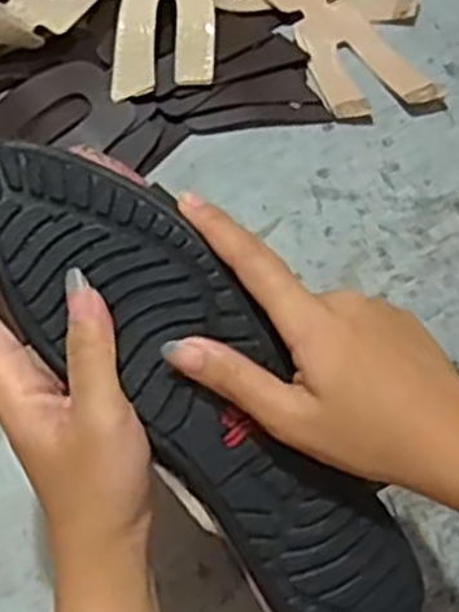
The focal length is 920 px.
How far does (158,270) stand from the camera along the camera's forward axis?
14.89 inches

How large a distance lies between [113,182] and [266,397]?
0.354 feet

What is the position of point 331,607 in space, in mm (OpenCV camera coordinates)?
(41, 119, 376)

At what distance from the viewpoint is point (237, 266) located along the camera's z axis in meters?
0.367

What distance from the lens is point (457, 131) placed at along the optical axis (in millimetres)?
654

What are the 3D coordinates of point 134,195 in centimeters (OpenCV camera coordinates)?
(-3.9, -4.6, 38.1)

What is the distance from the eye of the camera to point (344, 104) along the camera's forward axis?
65.9 cm

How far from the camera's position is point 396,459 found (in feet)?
1.115

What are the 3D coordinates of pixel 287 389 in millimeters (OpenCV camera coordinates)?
(22, 31, 355)

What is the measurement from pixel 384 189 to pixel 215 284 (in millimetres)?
295

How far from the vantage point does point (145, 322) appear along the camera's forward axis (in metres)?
0.379

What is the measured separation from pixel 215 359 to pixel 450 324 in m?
0.275

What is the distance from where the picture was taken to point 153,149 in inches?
25.61

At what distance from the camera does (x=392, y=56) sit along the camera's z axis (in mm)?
675

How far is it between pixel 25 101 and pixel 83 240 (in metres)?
0.309

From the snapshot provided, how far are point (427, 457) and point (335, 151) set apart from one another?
35.7 centimetres

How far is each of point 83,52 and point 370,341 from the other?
40.8cm

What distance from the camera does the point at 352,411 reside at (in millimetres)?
342
